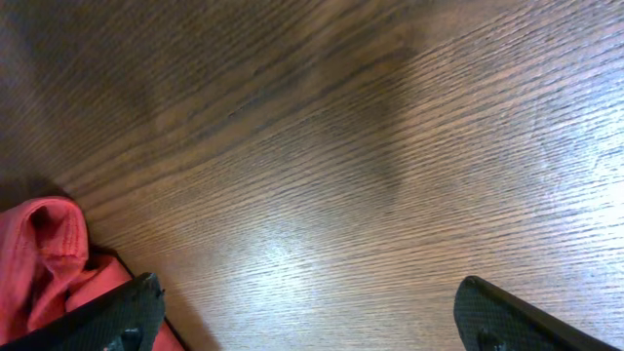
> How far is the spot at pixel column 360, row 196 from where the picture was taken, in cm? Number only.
13.4
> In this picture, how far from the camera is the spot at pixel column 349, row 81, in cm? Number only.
11.2
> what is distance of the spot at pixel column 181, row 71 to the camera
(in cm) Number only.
13.2
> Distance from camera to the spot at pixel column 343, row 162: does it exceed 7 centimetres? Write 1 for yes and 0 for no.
1
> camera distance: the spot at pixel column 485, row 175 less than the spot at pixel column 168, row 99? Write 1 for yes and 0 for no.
1
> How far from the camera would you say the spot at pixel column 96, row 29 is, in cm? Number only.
13.6
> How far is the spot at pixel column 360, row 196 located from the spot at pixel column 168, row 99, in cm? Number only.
9.6
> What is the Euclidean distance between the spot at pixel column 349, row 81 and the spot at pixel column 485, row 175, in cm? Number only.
5.9
